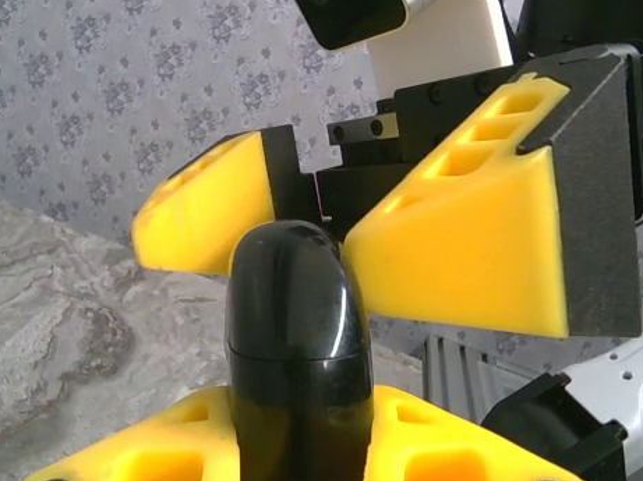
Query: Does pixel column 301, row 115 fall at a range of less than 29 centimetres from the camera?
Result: nope
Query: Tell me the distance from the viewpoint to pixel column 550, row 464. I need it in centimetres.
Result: 6.6 centimetres
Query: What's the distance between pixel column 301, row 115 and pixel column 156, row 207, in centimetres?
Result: 51.1 centimetres
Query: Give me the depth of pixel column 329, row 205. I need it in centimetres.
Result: 21.8 centimetres
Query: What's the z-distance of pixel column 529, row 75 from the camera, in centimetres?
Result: 12.7 centimetres
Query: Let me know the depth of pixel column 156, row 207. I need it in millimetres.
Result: 172 millimetres
